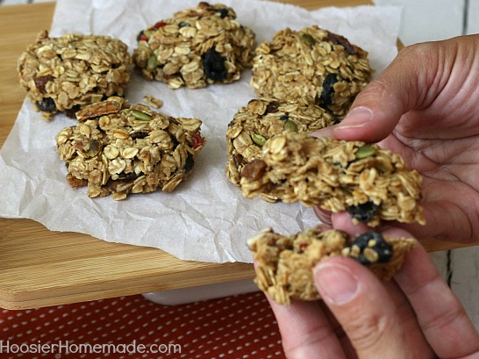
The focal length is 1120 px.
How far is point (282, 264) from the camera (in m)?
0.41
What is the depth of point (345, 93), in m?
0.54
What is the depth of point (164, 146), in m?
0.50
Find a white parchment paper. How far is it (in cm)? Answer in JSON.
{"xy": [206, 190], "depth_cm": 50.7}
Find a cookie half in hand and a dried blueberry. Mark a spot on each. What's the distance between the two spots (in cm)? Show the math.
Cookie half in hand: pixel (337, 177), depth ~ 42.3 cm
Dried blueberry: pixel (371, 248), depth ~ 40.4 cm
Offset in the image plane ~ 2.7 cm
Depth offset = 42.3 - 40.4 = 1.9 cm
Distance = sqrt(offset in the image plane**2 + depth offset**2) = sqrt(2.7**2 + 1.9**2) = 3.3 cm
